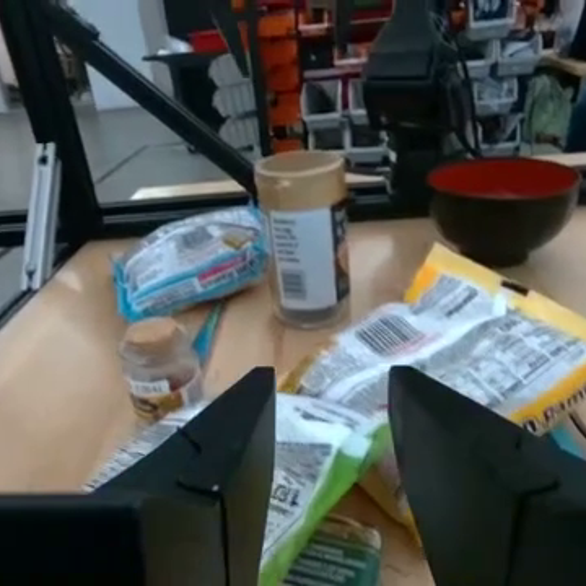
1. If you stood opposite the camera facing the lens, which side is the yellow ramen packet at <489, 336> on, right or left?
left
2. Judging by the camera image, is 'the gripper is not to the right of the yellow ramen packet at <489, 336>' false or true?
true
